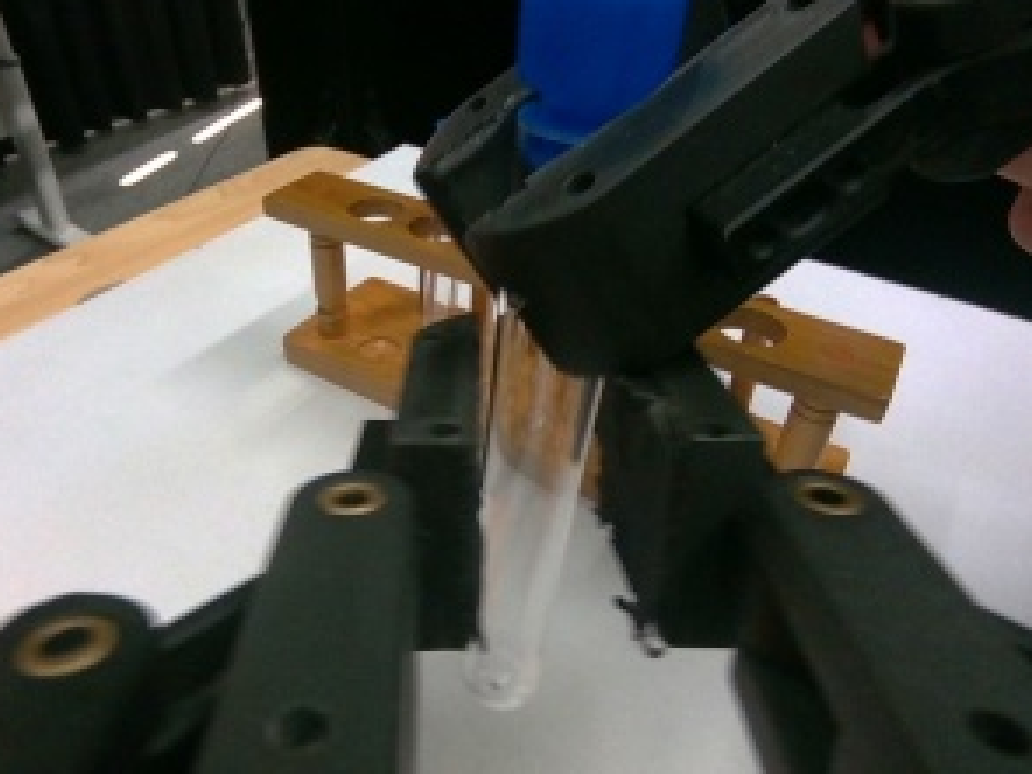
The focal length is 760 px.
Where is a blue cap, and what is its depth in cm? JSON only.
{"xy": [603, 5], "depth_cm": 7.2}
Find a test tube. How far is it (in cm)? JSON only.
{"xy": [540, 401], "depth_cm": 8.4}
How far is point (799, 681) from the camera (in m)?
0.062
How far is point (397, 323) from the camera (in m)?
0.365
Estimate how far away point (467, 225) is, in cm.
9.0
